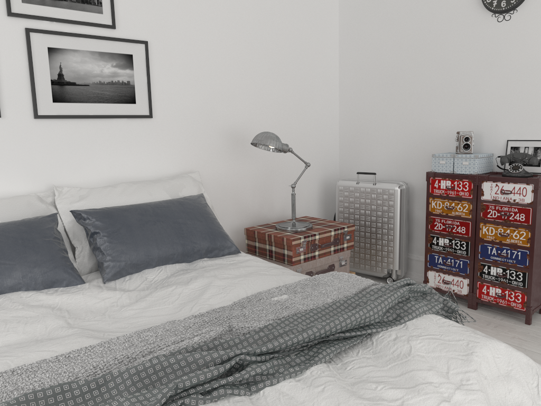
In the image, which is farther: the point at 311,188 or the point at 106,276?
the point at 311,188

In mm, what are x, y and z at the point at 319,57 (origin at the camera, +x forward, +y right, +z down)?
(4065, 429, -1258)

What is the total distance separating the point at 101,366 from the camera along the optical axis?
4.67 feet

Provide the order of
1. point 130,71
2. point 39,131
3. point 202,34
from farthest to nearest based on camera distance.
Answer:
point 202,34, point 130,71, point 39,131

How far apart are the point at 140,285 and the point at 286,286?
0.73 metres

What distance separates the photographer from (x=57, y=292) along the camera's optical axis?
2070 mm

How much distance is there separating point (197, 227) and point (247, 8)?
183 centimetres

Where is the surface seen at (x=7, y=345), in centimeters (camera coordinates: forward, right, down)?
(164, -92, 50)

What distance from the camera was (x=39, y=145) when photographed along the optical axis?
2.66 metres

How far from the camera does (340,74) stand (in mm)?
4229

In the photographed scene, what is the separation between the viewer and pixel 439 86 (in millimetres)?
3534

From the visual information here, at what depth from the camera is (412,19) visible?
3.64 m

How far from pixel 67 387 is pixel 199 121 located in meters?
2.34

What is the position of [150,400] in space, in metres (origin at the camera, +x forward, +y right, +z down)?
(1.24, -0.32, 0.52)

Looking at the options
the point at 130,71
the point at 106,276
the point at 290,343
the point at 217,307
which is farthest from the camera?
the point at 130,71

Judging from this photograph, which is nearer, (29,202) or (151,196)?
(29,202)

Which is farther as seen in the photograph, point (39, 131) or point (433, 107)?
point (433, 107)

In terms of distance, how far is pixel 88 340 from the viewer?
1675mm

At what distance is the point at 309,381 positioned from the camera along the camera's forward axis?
1392 mm

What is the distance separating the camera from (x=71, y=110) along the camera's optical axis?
9.02 feet

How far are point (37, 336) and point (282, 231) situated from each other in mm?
1833

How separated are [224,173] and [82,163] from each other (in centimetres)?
106

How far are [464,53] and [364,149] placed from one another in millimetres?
1126
